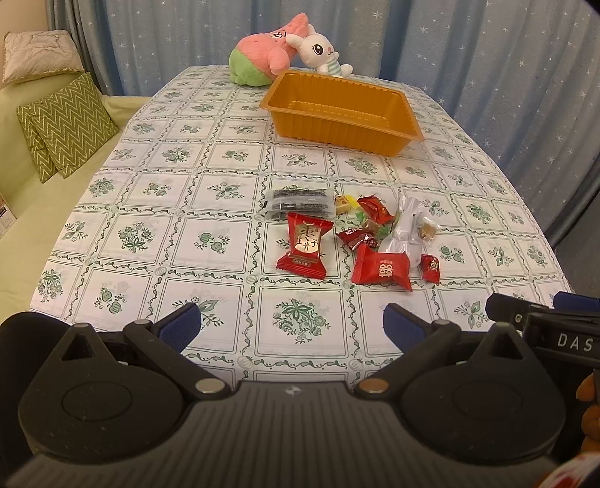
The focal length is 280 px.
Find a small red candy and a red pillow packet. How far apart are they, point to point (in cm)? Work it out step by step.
Small red candy: at (430, 265), depth ~ 29.0 cm
Red pillow packet: at (303, 259), depth ~ 28.3 cm
Offset across the image ~ 14.6 cm
Depth offset = 29.0 - 28.3 = 0.7 cm
Straight-line distance = sqrt(offset across the image**2 + depth offset**2) = sqrt(14.6**2 + 0.7**2) = 14.6 cm
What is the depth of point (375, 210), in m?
0.34
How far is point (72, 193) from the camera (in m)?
0.81
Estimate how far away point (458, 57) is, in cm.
71.0
